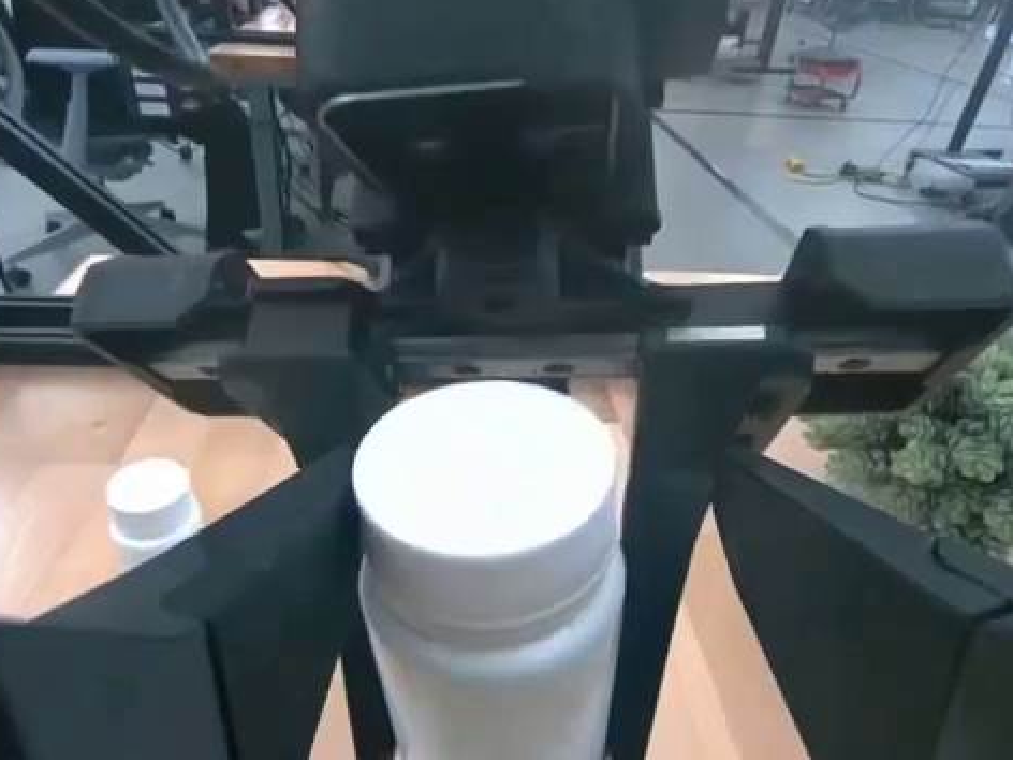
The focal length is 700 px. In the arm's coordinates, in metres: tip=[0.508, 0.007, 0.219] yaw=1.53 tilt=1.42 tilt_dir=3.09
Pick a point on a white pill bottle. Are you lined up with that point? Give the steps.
White pill bottle: at (488, 462)
Going straight down, the gripper lands at: (549, 493)
Gap right in the image ~ -0.011 m
Gap up in the image ~ -0.010 m, after correcting for the viewing angle (in raw pixels, the point is above the landing spot)
Image right, in the arm's axes = (cos(yaw), sin(yaw)) = (cos(1.53), sin(1.53)) = (0.041, 0.999)
Image up, in the arm's axes = (-sin(yaw), cos(yaw)) = (-0.999, 0.041)
Move = gap right * image right + gap up * image up = -0.011 * (0.041, 0.999) + (-0.010) * (-0.999, 0.041) = (0.010, -0.011) m
Goal = tip + move = (0.508, 0.007) + (0.010, -0.011) = (0.518, -0.004) m
Distance to move = sqrt(0.010**2 + (-0.011)**2) = 0.015 m
Lined up (within 0.02 m)? 0.015 < 0.02, so yes
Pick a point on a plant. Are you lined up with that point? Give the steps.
Plant: at (996, 466)
Going straight down, the gripper lands at: (549, 493)
Gap right in the image ~ 0.222 m
Gap up in the image ~ 0.158 m
Image right, in the arm's axes = (cos(yaw), sin(yaw)) = (cos(1.53), sin(1.53)) = (0.041, 0.999)
Image up, in the arm's axes = (-sin(yaw), cos(yaw)) = (-0.999, 0.041)
Move = gap right * image right + gap up * image up = 0.222 * (0.041, 0.999) + 0.158 * (-0.999, 0.041) = (-0.149, 0.228) m
Goal = tip + move = (0.508, 0.007) + (-0.149, 0.228) = (0.359, 0.235) m
Distance to move = sqrt((-0.149)**2 + 0.228**2) = 0.272 m
Lined up (within 0.02 m)? 0.272 >= 0.02, so no
